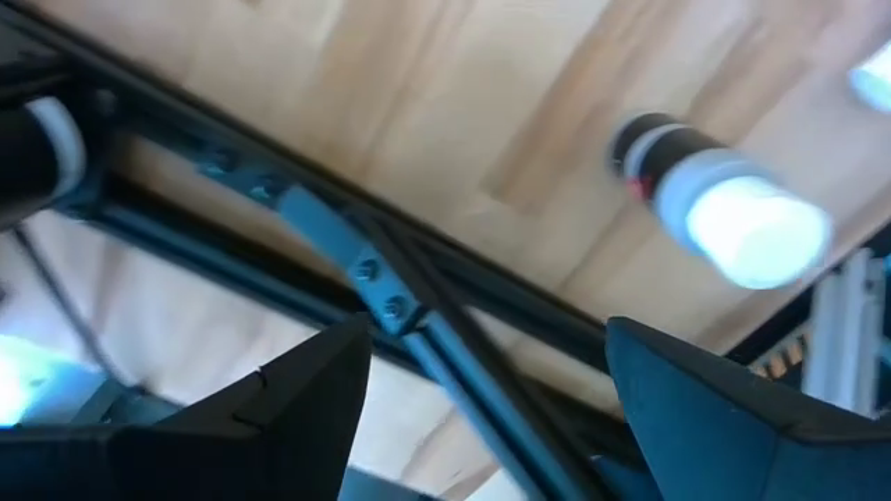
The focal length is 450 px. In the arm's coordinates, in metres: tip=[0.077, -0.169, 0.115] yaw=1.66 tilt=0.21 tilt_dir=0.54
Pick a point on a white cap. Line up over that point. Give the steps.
White cap: at (762, 234)
Where the gripper would land: (448, 167)
Offset right in the picture ≈ 0.075 m
Offset up in the picture ≈ 0.016 m (measured in the arm's xy plane; from this camera angle, the point appears below the landing spot)
Picture right, in the arm's axes = (cos(yaw), sin(yaw)) = (cos(1.66), sin(1.66)) = (-0.089, 0.996)
Picture up, in the arm's axes = (-sin(yaw), cos(yaw)) = (-0.996, -0.089)
Move = offset right · picture right + offset up · picture up = 0.075 · (-0.089, 0.996) + 0.016 · (-0.996, -0.089) = (-0.023, 0.073) m
New position = tip + move = (0.077, -0.169) + (-0.023, 0.073) = (0.054, -0.096) m
Distance to move = √((-0.023)² + 0.073²) = 0.077 m
Lined up before moving (within 0.02 m)? 0.077 ≥ 0.02, so no
